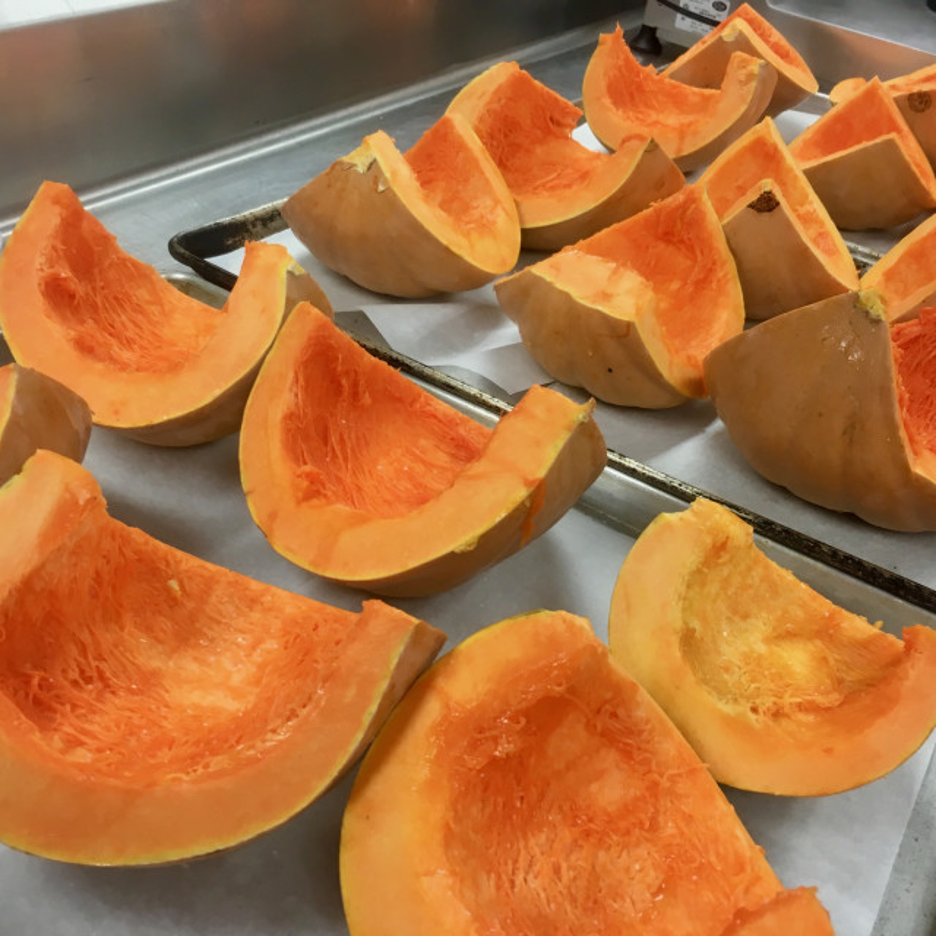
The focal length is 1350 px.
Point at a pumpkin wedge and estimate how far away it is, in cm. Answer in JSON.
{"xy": [538, 805], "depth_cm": 44.5}
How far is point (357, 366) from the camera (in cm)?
55.8
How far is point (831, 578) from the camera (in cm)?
53.4
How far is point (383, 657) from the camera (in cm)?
41.2
